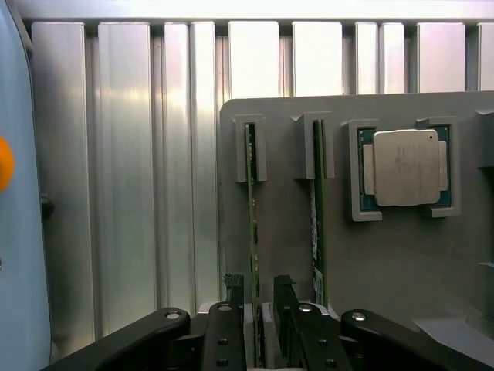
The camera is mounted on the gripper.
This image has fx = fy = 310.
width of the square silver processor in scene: 4.4 centimetres
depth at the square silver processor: 17.1 centimetres
